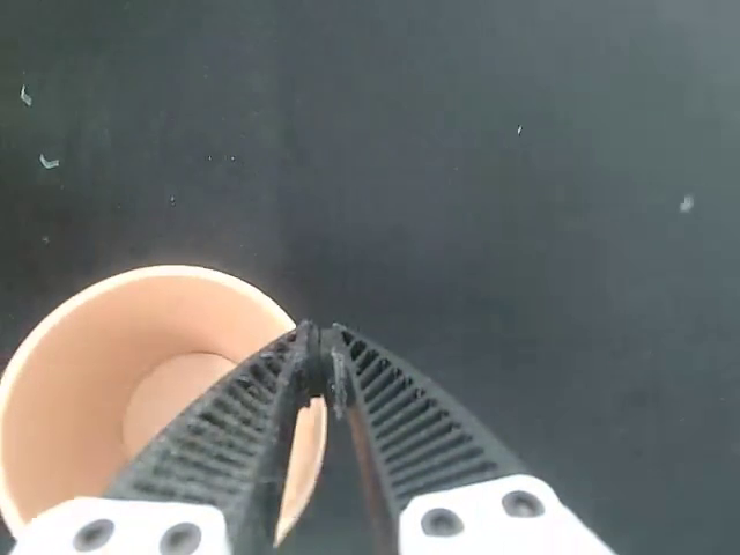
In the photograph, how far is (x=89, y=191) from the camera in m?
0.240

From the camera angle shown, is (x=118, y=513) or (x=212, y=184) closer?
(x=118, y=513)

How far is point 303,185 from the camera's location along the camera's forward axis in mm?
267

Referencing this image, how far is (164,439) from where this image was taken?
9.1 centimetres

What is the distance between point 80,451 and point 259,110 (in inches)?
7.08

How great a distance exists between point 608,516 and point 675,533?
41mm

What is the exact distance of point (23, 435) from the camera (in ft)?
0.432

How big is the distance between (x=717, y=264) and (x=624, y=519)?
0.166m

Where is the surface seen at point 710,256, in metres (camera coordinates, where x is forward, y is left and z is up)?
(0.323, -0.213, 0.009)

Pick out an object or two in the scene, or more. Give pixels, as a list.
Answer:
- cups (103,382)

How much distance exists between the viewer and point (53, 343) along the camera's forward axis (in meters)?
0.136

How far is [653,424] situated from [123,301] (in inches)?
10.69

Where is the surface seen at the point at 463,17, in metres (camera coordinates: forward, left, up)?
(0.322, -0.061, 0.155)

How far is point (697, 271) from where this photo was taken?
1.043 feet

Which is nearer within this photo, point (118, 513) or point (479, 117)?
point (118, 513)

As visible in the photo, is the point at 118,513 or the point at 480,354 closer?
the point at 118,513

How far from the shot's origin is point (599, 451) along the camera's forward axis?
27.1cm

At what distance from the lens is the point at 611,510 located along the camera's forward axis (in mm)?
264
